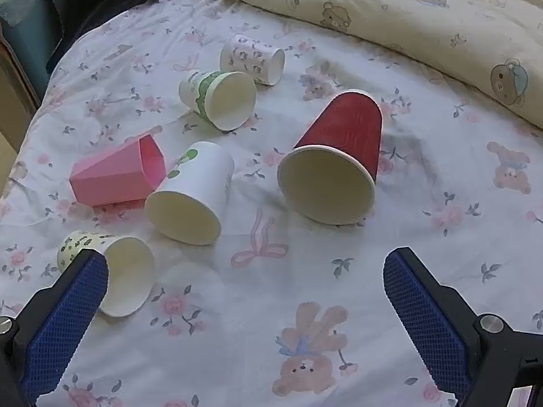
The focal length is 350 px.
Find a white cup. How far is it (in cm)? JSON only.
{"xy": [188, 202], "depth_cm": 28.0}
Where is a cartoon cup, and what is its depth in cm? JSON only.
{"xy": [128, 256], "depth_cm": 27.3}
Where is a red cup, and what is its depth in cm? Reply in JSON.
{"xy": [326, 179], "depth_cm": 27.8}
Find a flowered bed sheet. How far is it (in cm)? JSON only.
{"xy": [179, 405], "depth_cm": 20.6}
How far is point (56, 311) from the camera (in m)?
0.078
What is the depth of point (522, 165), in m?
0.274
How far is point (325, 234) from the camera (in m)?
0.298
